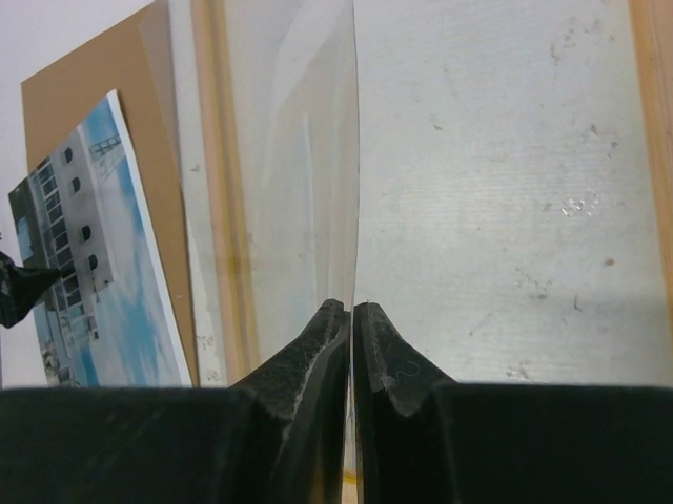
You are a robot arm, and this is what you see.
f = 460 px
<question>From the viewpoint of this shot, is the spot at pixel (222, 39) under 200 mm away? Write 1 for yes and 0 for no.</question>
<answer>0</answer>
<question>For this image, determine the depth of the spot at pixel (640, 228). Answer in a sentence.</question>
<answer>It's roughly 233 mm from the lens.</answer>
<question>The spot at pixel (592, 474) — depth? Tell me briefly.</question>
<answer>Approximately 29 mm.</answer>
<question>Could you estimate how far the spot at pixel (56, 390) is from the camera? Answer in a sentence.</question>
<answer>That's 35 mm.</answer>
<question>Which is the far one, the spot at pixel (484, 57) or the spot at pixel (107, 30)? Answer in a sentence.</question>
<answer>The farther one is the spot at pixel (107, 30).</answer>
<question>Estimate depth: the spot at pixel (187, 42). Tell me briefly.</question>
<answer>Somewhere near 431 mm.</answer>
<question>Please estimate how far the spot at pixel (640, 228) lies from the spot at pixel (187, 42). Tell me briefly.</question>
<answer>Somewhere around 404 mm.</answer>
